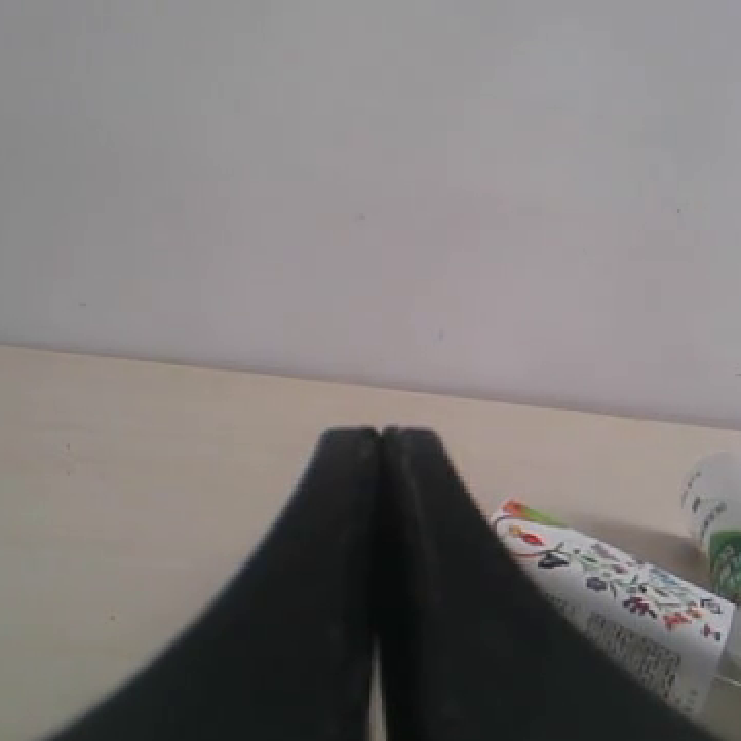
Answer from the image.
Relative to the jaws and in their own frame, the white printed-label bottle at (703, 653) is 131 millimeters to the right, 236 millimeters down and 230 millimeters forward.
